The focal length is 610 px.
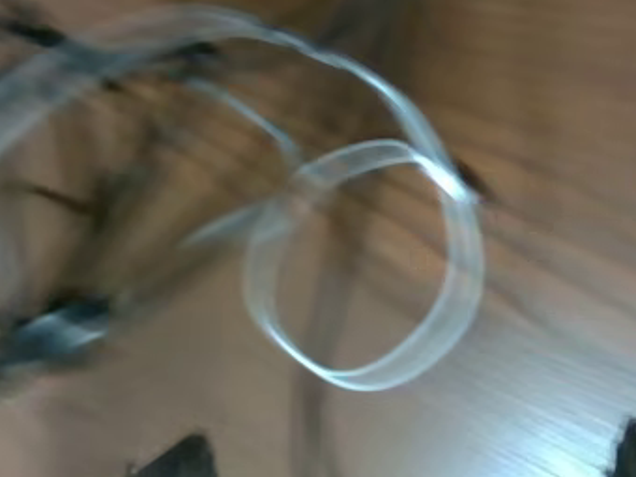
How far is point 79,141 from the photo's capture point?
445 mm

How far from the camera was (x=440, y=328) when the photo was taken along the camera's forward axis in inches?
9.60

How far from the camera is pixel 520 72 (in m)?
0.22

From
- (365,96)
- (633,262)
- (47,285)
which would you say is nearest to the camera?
(633,262)

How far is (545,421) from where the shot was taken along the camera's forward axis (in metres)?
0.21

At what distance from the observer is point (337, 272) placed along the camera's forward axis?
0.927 feet

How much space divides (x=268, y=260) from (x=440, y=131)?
116mm

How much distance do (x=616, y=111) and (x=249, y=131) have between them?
186 millimetres

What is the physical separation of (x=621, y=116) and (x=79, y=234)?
369 millimetres

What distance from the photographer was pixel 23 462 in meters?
0.52

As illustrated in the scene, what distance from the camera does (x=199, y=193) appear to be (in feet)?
1.16

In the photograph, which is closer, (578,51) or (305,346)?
(578,51)

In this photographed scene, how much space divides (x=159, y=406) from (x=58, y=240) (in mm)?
159

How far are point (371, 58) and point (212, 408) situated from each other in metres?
0.21

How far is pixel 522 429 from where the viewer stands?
21.8 cm

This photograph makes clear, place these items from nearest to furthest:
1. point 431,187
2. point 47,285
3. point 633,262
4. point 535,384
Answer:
point 633,262, point 535,384, point 431,187, point 47,285

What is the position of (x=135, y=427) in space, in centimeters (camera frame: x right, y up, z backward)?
(-11.5, -12.2, -40.3)

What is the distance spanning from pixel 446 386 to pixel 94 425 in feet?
0.96

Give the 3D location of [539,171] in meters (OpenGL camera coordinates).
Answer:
(0.081, 0.025, -0.214)

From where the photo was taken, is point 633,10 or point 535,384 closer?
point 633,10

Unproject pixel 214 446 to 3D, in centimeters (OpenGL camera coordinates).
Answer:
(-5.7, -11.7, -34.7)

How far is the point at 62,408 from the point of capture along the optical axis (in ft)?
1.55
